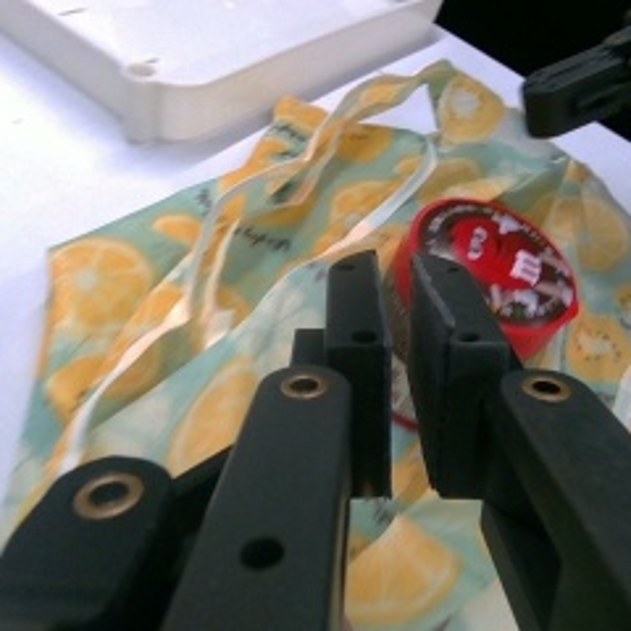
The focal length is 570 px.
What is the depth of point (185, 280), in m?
0.198
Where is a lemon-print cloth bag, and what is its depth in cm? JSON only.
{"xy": [140, 316], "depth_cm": 18.7}
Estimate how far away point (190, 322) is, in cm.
18.4
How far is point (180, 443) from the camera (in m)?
0.140
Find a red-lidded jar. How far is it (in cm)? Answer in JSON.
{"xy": [495, 272], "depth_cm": 19.3}
